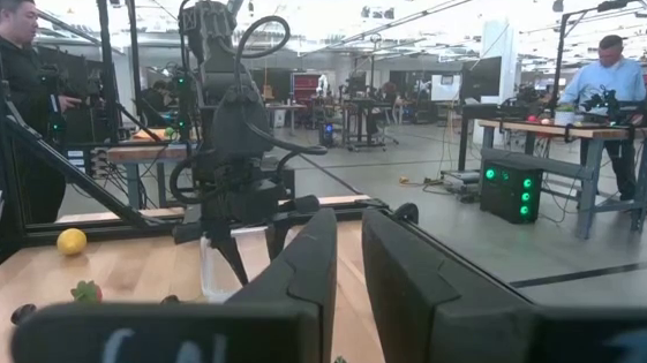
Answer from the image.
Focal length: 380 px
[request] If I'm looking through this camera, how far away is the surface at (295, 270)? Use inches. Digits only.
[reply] 2.8
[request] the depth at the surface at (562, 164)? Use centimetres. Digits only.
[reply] 325.6
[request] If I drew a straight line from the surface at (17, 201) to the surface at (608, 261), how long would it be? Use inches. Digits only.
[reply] 128.7
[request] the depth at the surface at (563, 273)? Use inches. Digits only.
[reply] 97.1
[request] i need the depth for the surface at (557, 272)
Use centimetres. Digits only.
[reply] 248.4
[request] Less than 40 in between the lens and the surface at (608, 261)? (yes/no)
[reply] No
